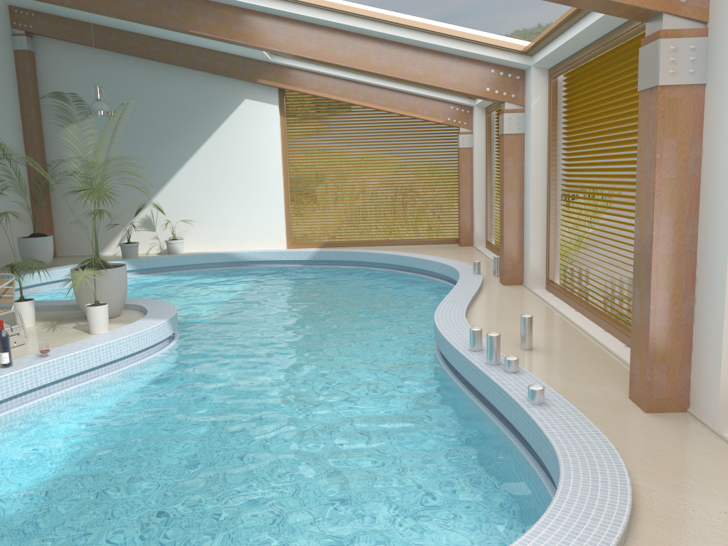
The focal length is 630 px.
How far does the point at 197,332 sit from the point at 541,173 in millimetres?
5100

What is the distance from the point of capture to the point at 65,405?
222 inches

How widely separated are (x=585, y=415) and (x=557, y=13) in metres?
15.7

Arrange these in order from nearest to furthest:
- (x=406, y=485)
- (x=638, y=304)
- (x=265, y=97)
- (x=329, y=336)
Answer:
(x=406, y=485) < (x=638, y=304) < (x=329, y=336) < (x=265, y=97)

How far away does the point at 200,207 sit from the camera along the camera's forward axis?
47.8 feet

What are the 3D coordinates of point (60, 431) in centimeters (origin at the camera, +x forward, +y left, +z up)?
(505, 243, -127)

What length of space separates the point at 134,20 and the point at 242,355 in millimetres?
5232

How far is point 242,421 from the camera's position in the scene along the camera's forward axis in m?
5.12

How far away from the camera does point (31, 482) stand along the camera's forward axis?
4.20 meters

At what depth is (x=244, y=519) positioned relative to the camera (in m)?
3.66

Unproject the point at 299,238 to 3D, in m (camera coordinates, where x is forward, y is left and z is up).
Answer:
(24.93, 2.54, 1.36)

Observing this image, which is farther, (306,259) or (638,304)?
(306,259)

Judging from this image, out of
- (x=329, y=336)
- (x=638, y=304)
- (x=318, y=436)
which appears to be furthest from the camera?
(x=329, y=336)

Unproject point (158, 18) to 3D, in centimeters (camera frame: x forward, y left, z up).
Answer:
(884, 289, 356)

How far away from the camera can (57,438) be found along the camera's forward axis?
4909 mm

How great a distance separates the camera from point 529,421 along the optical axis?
13.8 feet

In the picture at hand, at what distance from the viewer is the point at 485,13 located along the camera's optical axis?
18.8 meters

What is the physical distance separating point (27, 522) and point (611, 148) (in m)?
6.29

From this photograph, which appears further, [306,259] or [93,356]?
[306,259]

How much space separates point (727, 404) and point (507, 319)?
3.33 meters

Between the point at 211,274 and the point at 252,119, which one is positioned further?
the point at 252,119

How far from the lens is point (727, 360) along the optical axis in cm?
392

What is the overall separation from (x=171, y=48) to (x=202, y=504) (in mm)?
12129
